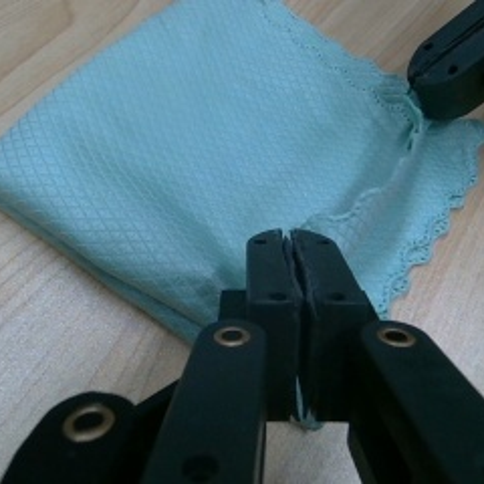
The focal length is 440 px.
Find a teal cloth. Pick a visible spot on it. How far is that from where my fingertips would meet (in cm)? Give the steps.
Where the fingertips would meet: at (281, 271), depth ≈ 11.4 cm
Teal cloth: at (224, 134), depth ≈ 14.6 cm
Ahead = object depth - fingertip depth = 14.6 - 11.4 = 3.2 cm
Right of the fingertips ≈ -1.6 cm
Down from the fingertips ≈ -4.4 cm
Straight-line distance = sqrt(ahead^2 + right^2 + down^2) = sqrt(3.2^2 + (-1.6)^2 + (-4.4)^2) = 5.7 cm
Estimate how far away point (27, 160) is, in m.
0.12
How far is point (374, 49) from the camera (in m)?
0.19
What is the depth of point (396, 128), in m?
0.16
